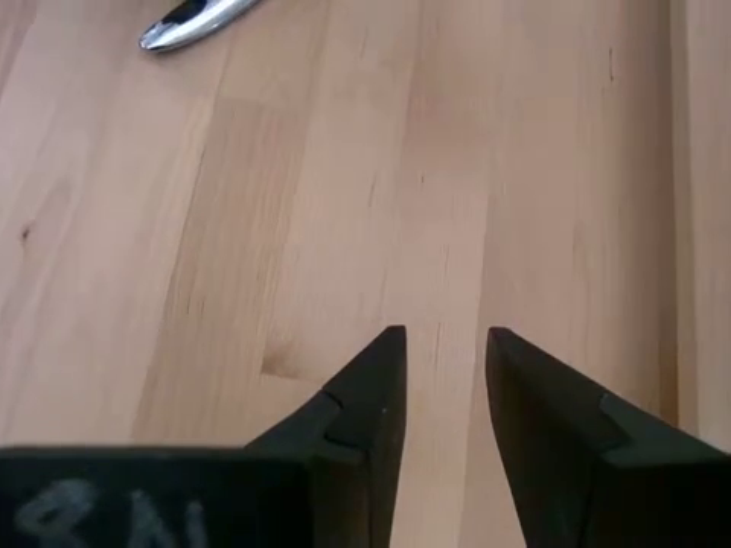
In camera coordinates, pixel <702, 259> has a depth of 19.9 cm.
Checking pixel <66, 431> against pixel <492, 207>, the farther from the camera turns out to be pixel <492, 207>.
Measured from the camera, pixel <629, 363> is 23.2 cm away.
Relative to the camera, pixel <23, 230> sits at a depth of 22.8 cm.
